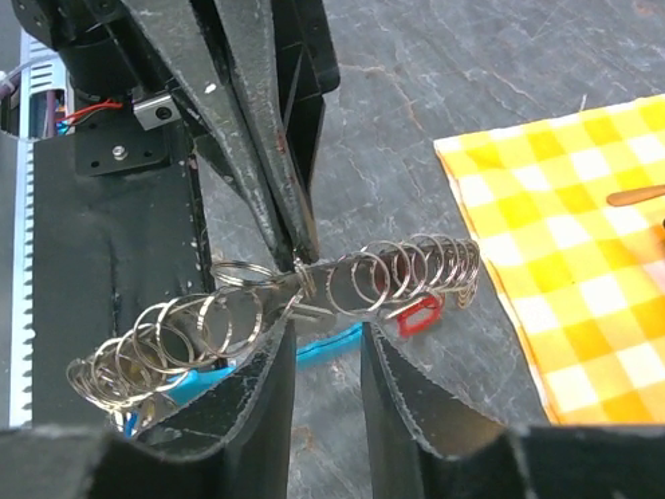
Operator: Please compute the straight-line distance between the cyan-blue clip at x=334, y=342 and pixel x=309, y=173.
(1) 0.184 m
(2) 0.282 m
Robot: 1
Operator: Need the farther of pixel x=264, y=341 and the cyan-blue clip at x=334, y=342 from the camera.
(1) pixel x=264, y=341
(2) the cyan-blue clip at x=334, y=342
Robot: 2
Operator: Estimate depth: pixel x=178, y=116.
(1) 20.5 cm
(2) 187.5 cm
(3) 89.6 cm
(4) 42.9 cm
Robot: 1
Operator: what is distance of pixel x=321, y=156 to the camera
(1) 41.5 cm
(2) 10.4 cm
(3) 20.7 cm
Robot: 1
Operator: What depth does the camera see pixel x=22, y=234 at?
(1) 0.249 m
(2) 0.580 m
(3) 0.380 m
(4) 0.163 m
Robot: 3
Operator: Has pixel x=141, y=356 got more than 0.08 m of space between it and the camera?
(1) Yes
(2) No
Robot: 1
